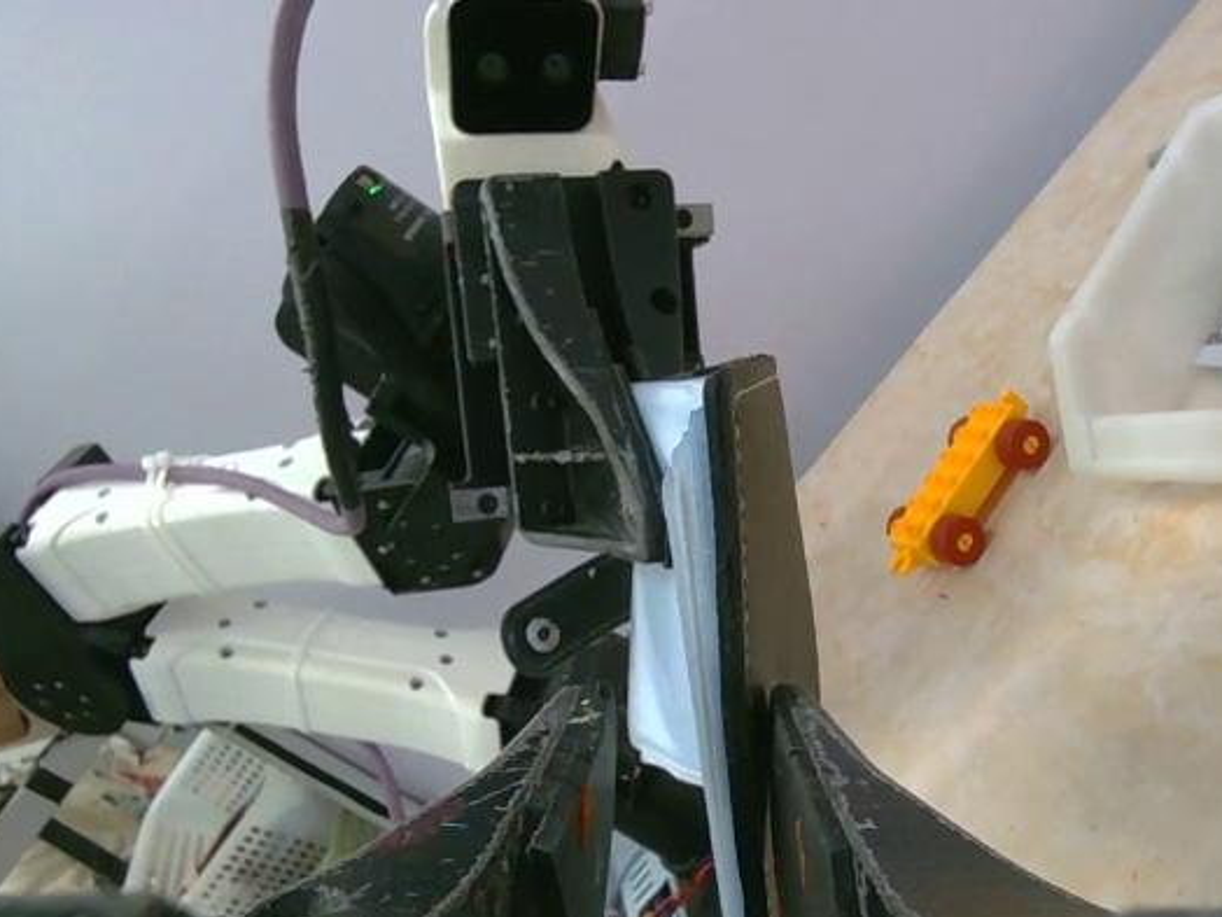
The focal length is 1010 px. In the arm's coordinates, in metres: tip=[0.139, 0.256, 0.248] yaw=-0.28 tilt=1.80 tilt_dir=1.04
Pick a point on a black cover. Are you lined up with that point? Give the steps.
Black cover: pixel (749, 537)
Spot straight below the gripper: below the image
Error right in the image ≈ 0.024 m
Error up in the image ≈ 0.008 m
Image right, in the arm's axes = (cos(yaw), sin(yaw)) = (cos(-0.28), sin(-0.28)) = (0.961, -0.276)
Image up, in the arm's axes = (-sin(yaw), cos(yaw)) = (0.276, 0.961)
Move = error right × image right + error up × image up = 0.024 × (0.961, -0.276) + 0.008 × (0.276, 0.961) = (0.025, 0.001) m
Target = tip + move = (0.139, 0.256) + (0.025, 0.001) = (0.164, 0.257) m
Distance to move = √(0.025² + 0.001²) = 0.025 m
Lined up (within 0.02 m)? 0.025 ≥ 0.02, so no
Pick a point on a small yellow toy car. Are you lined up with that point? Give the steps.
Small yellow toy car: pixel (971, 479)
Spot straight below the gripper: below the image
Error right in the image ≈ -0.004 m
Error up in the image ≈ 0.376 m
Image right, in the arm's axes = (cos(yaw), sin(yaw)) = (cos(-0.28), sin(-0.28)) = (0.961, -0.276)
Image up, in the arm's axes = (-sin(yaw), cos(yaw)) = (0.276, 0.961)
Move = error right × image right + error up × image up = -0.004 × (0.961, -0.276) + 0.376 × (0.276, 0.961) = (0.100, 0.362) m
Target = tip + move = (0.139, 0.256) + (0.100, 0.362) = (0.239, 0.618) m
Distance to move = √(0.100² + 0.362²) = 0.376 m
Lined up (within 0.02 m)? 0.376 ≥ 0.02, so no
